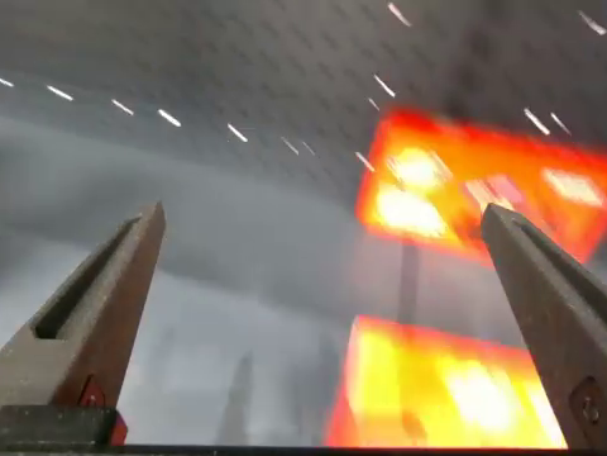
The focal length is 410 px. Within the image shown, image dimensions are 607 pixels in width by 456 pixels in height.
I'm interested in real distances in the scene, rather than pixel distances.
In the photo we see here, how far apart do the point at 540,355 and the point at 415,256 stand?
0.29 m

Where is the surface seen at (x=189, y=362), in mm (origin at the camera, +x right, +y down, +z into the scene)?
(-76, 89, 273)

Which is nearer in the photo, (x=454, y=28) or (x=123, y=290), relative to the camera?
(x=123, y=290)

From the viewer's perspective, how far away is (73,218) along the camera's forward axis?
364 millimetres

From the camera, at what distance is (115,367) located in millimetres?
88

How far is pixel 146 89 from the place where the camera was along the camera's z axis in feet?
1.34

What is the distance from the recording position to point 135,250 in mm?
101

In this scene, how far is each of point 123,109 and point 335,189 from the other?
0.23 metres

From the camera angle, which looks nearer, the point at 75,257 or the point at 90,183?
the point at 75,257

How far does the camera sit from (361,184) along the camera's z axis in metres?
0.43

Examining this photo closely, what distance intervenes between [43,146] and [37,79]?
0.226 ft

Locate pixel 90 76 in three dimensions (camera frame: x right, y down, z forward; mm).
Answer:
(-212, -151, 410)

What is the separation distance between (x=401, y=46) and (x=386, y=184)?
0.12 meters

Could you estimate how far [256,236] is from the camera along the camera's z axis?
37.5 centimetres

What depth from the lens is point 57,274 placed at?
0.32 metres

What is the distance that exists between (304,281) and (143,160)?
23.1 cm

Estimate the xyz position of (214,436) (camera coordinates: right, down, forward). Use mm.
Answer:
(-52, 121, 240)

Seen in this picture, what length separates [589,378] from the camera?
8.0 centimetres

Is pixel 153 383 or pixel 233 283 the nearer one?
pixel 153 383

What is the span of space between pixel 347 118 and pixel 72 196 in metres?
0.27

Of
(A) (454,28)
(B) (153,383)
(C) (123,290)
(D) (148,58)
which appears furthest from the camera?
(D) (148,58)

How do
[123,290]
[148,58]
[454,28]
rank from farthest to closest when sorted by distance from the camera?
[148,58] → [454,28] → [123,290]

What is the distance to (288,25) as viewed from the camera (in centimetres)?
34.8
